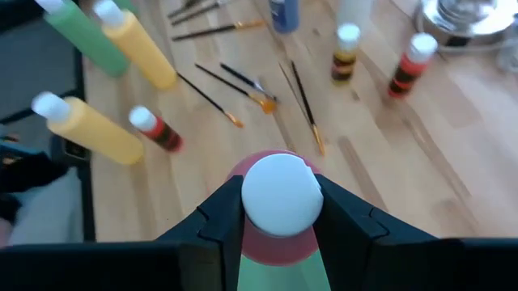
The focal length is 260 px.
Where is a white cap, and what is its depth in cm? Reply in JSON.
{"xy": [281, 195], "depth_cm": 8.9}
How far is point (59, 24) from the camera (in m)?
0.397
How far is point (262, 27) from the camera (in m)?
0.491
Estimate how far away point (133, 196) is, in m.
0.410
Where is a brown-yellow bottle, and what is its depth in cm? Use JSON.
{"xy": [76, 122], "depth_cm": 31.4}
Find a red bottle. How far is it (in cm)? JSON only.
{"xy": [150, 124], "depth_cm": 35.0}
